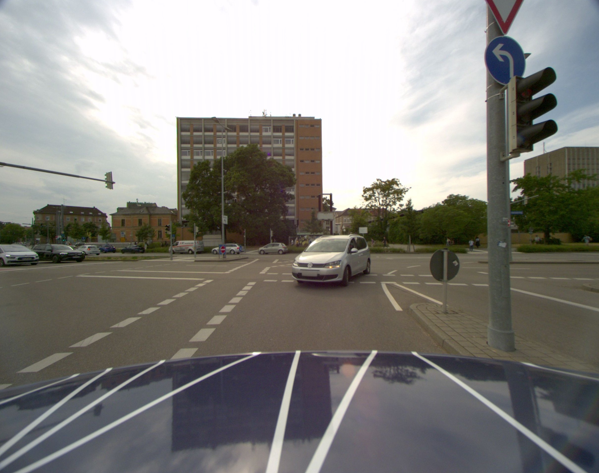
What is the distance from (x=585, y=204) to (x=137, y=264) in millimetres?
54808

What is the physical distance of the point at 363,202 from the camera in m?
60.8

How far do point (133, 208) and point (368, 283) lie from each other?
310 feet

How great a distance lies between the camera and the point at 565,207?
3204 cm

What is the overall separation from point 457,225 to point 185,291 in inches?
1382

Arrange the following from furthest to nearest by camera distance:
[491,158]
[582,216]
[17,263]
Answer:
[582,216] > [17,263] > [491,158]

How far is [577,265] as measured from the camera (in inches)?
508

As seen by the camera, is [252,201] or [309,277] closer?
[309,277]

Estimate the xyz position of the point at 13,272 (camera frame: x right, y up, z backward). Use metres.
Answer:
(-16.84, -2.13, -13.19)

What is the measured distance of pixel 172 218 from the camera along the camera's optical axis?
258 ft

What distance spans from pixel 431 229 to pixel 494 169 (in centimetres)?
3607

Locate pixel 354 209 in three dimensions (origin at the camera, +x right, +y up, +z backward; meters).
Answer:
(16.27, 8.00, -67.22)

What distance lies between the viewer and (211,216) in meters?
40.9

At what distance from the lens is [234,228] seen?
3923cm

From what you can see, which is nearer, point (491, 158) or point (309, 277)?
point (491, 158)

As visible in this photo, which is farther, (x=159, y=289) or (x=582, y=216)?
(x=582, y=216)

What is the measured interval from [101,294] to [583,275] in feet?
61.2

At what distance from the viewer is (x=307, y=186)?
6845cm

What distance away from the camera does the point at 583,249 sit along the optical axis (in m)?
25.9

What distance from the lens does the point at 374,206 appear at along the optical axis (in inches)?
2431

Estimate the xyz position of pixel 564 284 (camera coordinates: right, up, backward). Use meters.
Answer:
(9.00, -1.63, -7.70)

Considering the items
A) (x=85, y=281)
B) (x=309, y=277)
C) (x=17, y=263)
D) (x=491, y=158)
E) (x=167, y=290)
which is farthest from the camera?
(x=17, y=263)

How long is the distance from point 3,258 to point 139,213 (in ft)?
228
